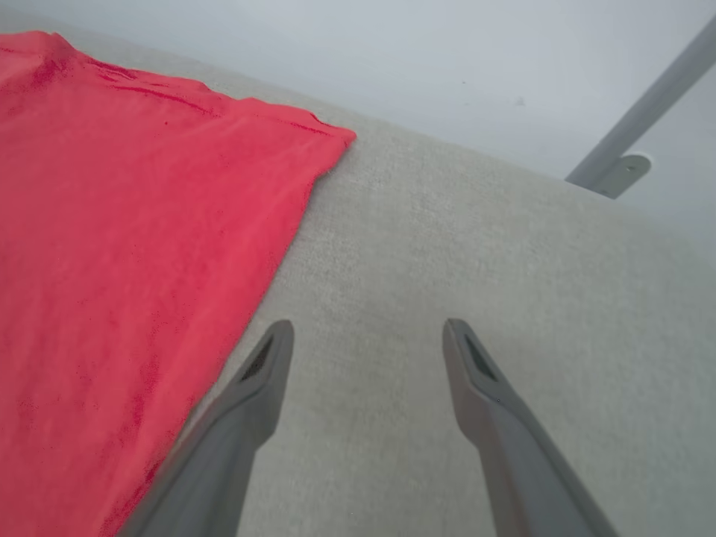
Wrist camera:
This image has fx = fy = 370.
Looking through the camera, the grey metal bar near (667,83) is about 35.9 centimeters away.
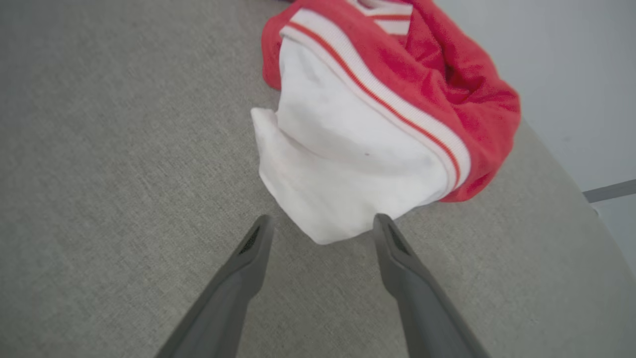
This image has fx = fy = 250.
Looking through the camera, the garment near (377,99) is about 12.6 centimeters away.
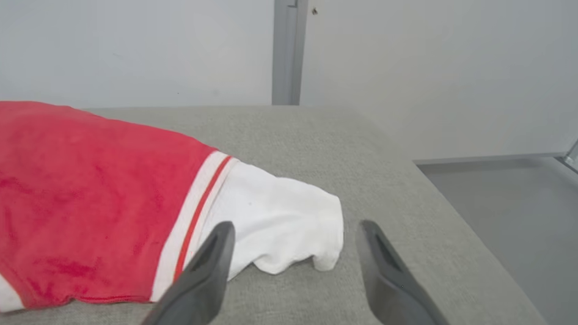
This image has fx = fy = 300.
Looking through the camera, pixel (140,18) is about 46.2 centimeters away.
